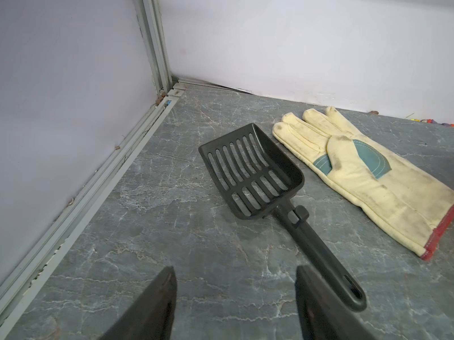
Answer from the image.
The gap from the gripper tips to the black slotted scoop at column 250, row 174 is around 0.176 m.
